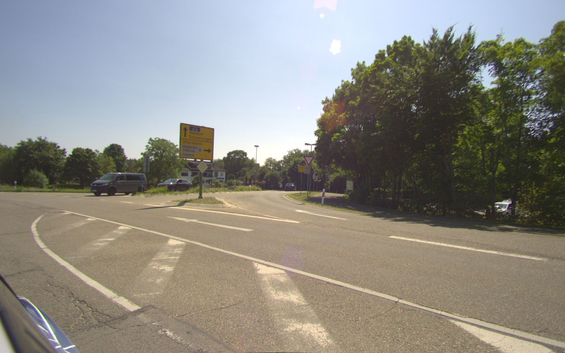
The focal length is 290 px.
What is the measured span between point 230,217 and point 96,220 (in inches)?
184

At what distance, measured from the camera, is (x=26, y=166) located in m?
62.9

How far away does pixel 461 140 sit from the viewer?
21151 millimetres

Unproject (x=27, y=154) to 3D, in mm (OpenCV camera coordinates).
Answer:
(-52756, -4337, 61812)

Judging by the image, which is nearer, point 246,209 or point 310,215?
point 310,215

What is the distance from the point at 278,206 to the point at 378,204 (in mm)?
10725

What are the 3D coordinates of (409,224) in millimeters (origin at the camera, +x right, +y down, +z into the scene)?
(4322, 1560, 9689)

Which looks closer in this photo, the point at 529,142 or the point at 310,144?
the point at 529,142

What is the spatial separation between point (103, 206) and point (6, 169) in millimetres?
64991

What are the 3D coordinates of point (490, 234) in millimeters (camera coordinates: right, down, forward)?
(5723, 1545, 7892)

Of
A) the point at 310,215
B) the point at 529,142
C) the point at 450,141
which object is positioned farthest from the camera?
the point at 450,141

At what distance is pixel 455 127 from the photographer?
1931cm

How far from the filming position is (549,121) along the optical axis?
1419 centimetres

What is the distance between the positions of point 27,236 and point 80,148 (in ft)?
231

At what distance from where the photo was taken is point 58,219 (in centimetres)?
1051

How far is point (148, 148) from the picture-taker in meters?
60.4

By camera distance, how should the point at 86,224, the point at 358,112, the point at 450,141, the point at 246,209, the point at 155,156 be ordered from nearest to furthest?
the point at 86,224, the point at 246,209, the point at 450,141, the point at 358,112, the point at 155,156

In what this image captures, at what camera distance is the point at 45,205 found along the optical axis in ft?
52.6

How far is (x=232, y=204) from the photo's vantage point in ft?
50.2

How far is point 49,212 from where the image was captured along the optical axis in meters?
12.9

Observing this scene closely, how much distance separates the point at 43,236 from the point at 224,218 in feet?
16.4

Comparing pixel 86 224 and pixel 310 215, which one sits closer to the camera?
pixel 86 224

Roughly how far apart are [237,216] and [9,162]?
241ft
